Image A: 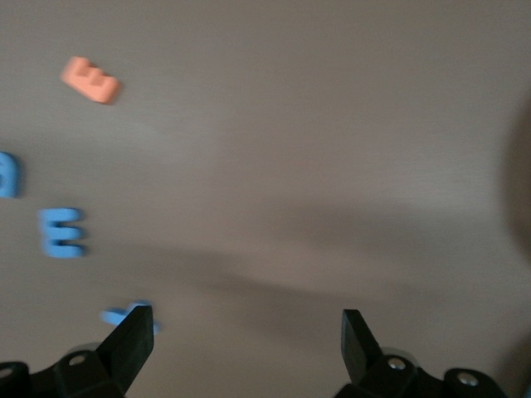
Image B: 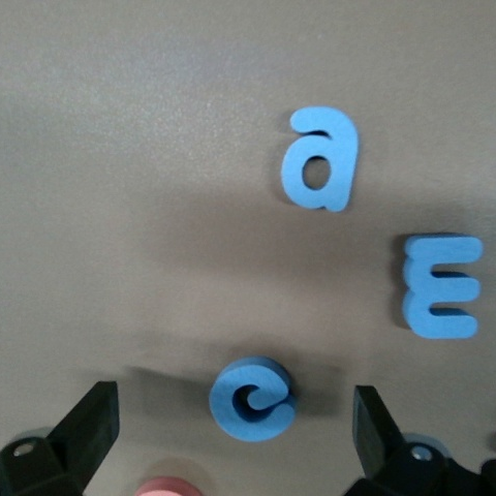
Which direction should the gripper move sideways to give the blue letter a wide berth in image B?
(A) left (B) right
(A)
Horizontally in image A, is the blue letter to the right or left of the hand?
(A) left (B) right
(A)
